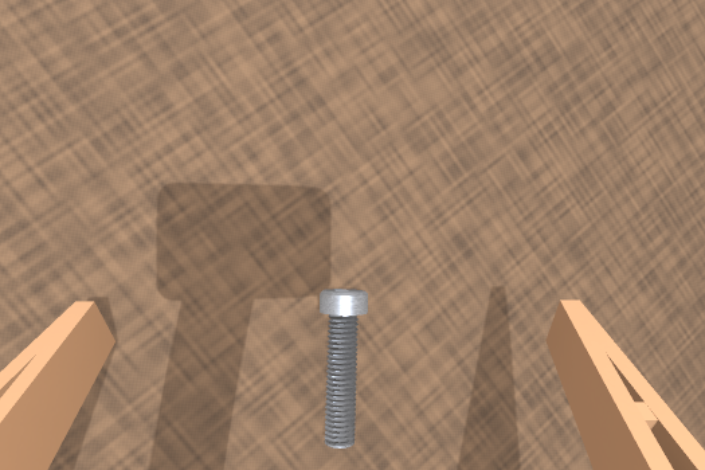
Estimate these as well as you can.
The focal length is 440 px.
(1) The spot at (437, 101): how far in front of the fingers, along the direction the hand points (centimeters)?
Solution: 5.8 centimeters.
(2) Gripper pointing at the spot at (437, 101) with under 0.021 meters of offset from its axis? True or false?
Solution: False.
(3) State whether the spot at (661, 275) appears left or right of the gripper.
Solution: Right.
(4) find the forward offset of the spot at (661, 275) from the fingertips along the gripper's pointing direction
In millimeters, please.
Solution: 40 millimeters.
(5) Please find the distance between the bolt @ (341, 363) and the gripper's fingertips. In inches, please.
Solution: 0.6 inches.
